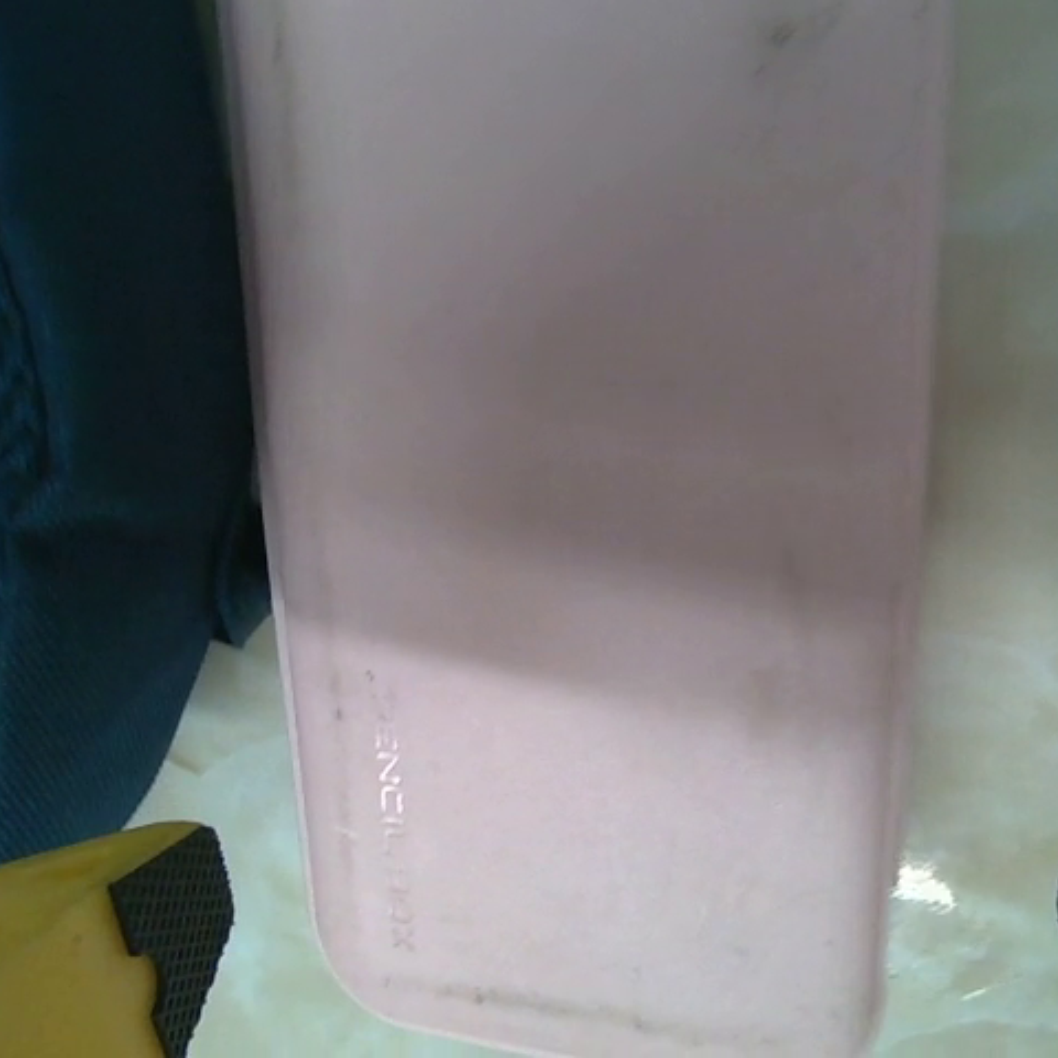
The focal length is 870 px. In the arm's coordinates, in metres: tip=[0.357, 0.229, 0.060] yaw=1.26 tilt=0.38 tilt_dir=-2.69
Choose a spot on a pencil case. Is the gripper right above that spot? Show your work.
Pencil case: at (598, 441)
Where the gripper would land: (720, 714)
Offset right in the picture ~ -0.018 m
Offset up in the picture ~ 0.043 m
Picture right, in the arm's axes = (cos(yaw), sin(yaw)) = (cos(1.26), sin(1.26)) = (0.306, 0.952)
Picture up, in the arm's axes = (-sin(yaw), cos(yaw)) = (-0.952, 0.306)
Move = offset right * picture right + offset up * picture up = -0.018 * (0.306, 0.952) + 0.043 * (-0.952, 0.306) = (-0.046, -0.004) m
New position = tip + move = (0.357, 0.229) + (-0.046, -0.004) = (0.311, 0.225) m
Length of the move = sqrt((-0.046)**2 + (-0.004)**2) = 0.046 m
Lined up (within 0.02 m)? 0.046 >= 0.02, so no
